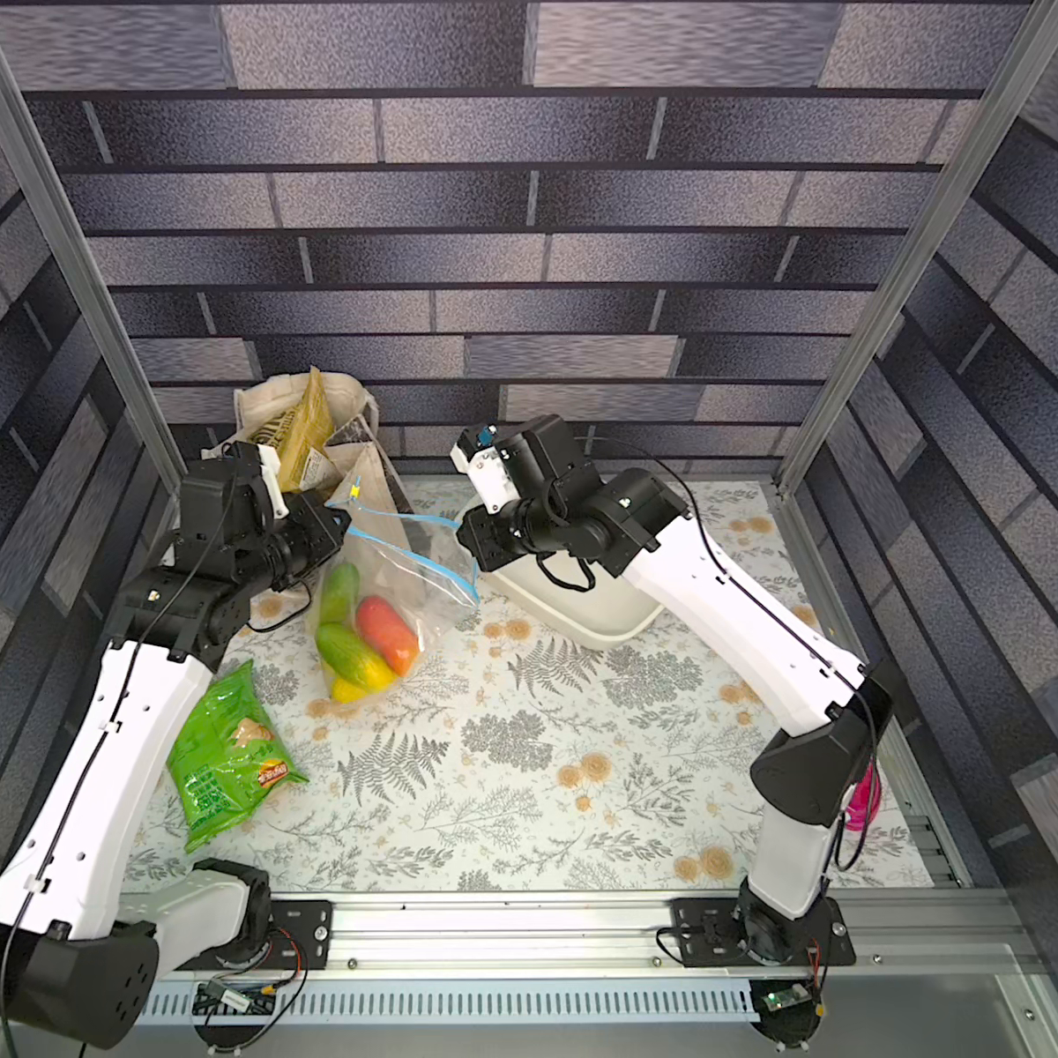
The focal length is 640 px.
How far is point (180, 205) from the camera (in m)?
0.88
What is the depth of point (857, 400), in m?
1.08
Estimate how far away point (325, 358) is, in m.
1.07
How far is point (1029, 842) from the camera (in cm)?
75.1
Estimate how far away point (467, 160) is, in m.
0.85
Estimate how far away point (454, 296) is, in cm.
99.2
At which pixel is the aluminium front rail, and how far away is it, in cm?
(598, 979), 73.1 cm
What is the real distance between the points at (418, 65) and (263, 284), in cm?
36.8
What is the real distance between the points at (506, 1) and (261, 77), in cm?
29.9
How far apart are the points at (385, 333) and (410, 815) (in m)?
0.73
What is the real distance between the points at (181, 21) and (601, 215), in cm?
56.4
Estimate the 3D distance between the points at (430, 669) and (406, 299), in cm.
57.5
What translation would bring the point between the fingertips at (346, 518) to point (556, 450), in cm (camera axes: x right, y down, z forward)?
21.1, -5.5, -16.3
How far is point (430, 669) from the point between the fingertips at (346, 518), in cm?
35.6
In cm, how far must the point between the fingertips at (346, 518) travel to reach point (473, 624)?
38.2
